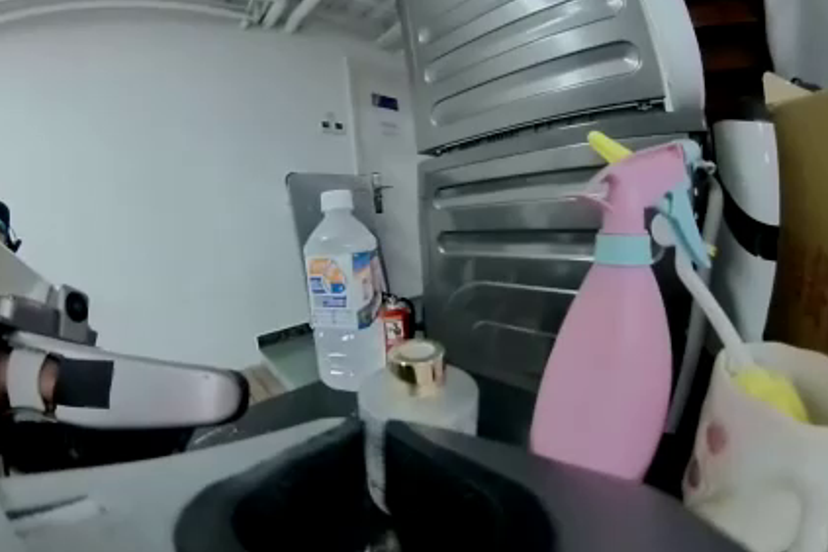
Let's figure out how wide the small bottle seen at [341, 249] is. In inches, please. 2.7in
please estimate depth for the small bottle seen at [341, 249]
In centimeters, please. 26.4cm
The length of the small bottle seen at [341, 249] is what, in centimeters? 20.0cm
